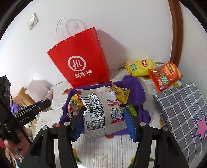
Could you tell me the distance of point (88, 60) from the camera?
0.314 meters

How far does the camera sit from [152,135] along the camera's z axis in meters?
0.060

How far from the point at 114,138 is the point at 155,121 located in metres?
0.152

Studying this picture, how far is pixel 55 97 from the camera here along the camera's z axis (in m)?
0.459

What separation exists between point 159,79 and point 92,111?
31.1 centimetres

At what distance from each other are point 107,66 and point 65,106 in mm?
297

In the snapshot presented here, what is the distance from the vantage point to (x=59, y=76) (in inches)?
20.74

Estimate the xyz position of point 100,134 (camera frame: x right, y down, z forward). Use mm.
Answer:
(-7, 63, 94)

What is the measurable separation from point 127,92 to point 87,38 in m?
0.258

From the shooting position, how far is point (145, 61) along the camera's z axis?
37.2 cm

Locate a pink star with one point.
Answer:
(201,127)

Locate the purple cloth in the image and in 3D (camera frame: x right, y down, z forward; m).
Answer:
[134,88], at (0.119, 0.005, 0.305)

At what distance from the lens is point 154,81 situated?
11.98 inches

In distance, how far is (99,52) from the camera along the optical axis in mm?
296

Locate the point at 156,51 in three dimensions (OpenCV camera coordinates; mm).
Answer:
(318, -227, 380)

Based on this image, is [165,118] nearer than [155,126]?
Yes

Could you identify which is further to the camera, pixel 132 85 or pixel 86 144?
pixel 132 85

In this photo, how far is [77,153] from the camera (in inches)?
8.14

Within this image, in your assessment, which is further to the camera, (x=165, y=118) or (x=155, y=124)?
(x=155, y=124)
